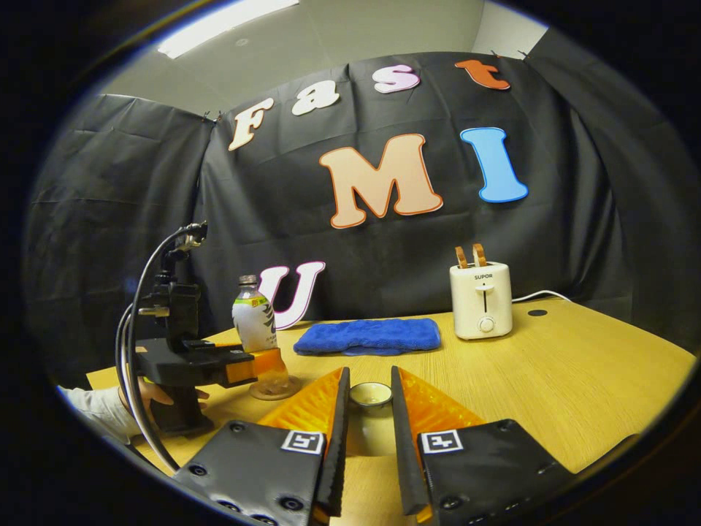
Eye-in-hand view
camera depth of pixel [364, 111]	833 millimetres
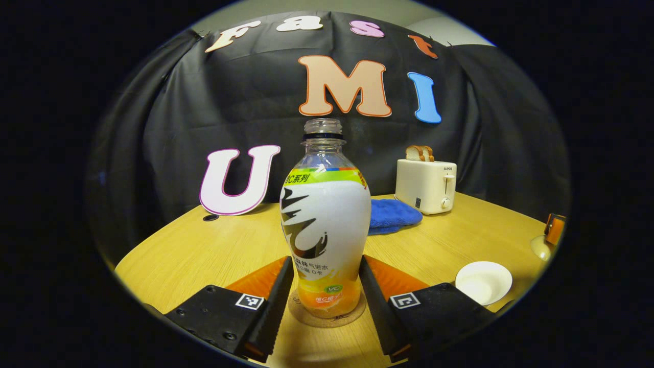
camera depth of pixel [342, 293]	112 millimetres
